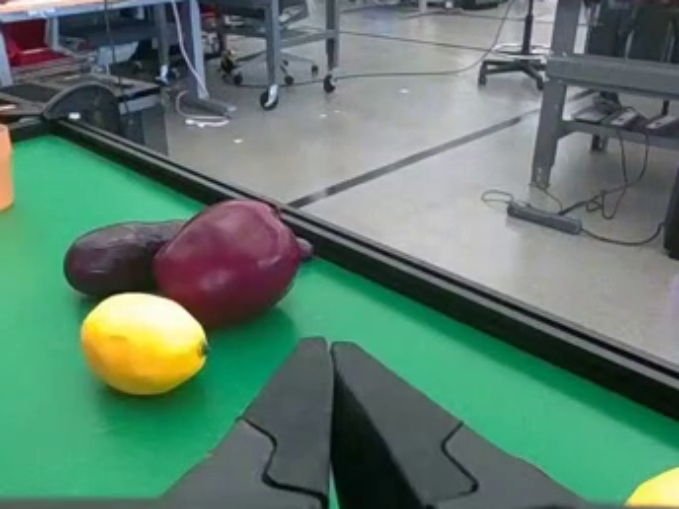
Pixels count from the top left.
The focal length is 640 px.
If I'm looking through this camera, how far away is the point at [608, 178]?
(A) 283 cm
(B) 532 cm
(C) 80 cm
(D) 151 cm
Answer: A
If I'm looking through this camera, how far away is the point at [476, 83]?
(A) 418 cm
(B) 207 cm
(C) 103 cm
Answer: A
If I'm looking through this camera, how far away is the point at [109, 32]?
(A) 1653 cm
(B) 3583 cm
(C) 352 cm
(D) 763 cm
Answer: C
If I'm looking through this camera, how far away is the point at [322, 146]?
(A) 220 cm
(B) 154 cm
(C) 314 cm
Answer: C
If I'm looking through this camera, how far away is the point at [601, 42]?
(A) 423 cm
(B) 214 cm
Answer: B
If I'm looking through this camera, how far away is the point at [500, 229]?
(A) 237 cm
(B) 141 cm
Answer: A
